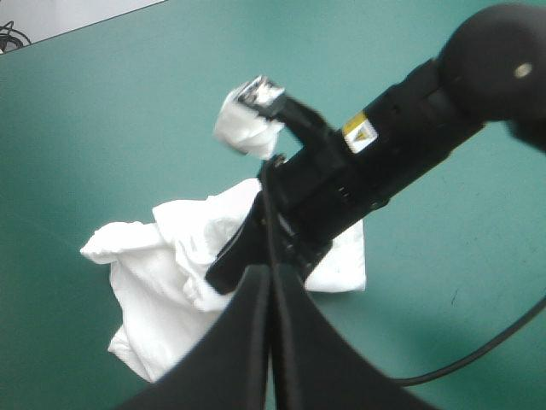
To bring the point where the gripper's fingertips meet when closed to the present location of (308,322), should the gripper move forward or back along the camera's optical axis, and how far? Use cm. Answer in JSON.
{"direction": "back", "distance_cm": 3.5}

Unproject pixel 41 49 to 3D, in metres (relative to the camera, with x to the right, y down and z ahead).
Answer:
(-0.288, -0.170, 0.538)

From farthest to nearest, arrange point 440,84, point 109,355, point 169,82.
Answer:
1. point 169,82
2. point 109,355
3. point 440,84

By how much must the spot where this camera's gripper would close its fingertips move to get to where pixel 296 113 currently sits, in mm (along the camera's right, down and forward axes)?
(16, -79, 161)

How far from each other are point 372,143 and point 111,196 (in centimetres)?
31.2

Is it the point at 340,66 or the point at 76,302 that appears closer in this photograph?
the point at 76,302

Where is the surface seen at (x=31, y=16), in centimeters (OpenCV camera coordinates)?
(-83.6, -58.7, 149.5)

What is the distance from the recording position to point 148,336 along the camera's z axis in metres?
0.385

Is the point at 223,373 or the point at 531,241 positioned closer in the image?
the point at 223,373

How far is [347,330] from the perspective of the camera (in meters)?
0.430

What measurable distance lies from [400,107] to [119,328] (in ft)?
1.088

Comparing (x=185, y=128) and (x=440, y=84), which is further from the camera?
(x=185, y=128)

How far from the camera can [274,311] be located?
96 millimetres

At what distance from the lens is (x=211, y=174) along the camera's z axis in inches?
19.25

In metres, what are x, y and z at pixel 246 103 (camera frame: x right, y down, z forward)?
(-0.015, -0.053, 0.276)

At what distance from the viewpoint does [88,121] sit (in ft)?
1.650

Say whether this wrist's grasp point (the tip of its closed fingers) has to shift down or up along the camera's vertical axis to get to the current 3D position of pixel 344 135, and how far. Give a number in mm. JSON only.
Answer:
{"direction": "up", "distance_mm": 65}

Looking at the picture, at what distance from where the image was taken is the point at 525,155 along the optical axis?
53.5 cm

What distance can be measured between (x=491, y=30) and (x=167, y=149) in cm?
36.1

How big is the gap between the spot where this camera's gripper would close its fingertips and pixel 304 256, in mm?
188

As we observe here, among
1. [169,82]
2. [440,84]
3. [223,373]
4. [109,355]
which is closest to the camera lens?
[223,373]

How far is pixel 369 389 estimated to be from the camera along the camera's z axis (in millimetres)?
63

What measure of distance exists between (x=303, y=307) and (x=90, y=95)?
501 millimetres

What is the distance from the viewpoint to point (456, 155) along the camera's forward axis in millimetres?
526

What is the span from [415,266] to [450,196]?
100 mm

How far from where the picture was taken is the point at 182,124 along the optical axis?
0.513 m

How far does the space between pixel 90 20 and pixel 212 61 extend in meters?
1.187
